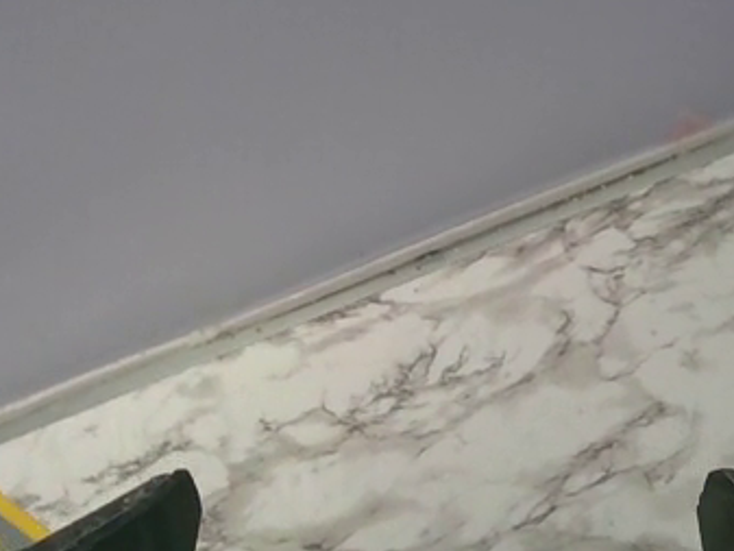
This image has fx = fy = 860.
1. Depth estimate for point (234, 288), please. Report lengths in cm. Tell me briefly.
Roughly 74.8 centimetres.
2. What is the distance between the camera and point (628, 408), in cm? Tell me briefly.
Estimated at 54.3 centimetres.
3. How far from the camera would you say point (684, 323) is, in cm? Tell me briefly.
56.3 centimetres or so.
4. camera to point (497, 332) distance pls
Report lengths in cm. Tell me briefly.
Estimated at 62.7 centimetres.
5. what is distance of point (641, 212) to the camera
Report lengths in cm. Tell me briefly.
The depth is 63.8 centimetres.
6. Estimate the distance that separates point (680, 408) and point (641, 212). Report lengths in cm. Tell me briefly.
About 17.4 centimetres apart.
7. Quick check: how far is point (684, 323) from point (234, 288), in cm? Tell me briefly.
About 37.6 centimetres, straight-line.
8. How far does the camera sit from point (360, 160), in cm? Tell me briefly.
66.4 centimetres.
